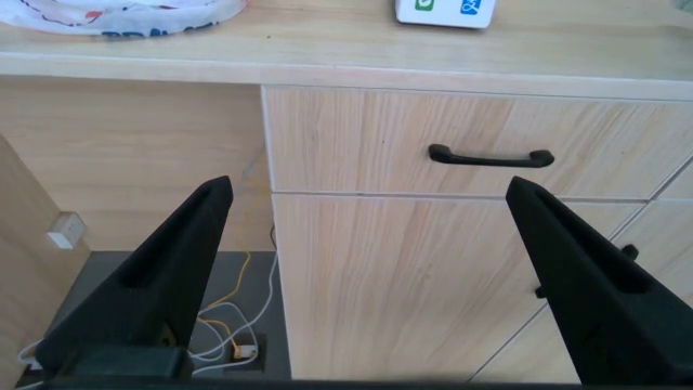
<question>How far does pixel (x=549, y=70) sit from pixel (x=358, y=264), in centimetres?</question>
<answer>Straight line: 33.8 cm.</answer>
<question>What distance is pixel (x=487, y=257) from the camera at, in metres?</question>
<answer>0.528 m or so.</answer>
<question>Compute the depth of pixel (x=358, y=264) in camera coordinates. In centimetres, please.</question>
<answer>Depth: 52.4 cm.</answer>
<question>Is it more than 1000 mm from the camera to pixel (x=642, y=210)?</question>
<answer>no</answer>
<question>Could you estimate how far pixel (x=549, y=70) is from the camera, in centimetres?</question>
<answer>Pixel (x=549, y=70) sits about 31.2 cm away.</answer>
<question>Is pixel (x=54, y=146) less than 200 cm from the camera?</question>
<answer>yes</answer>
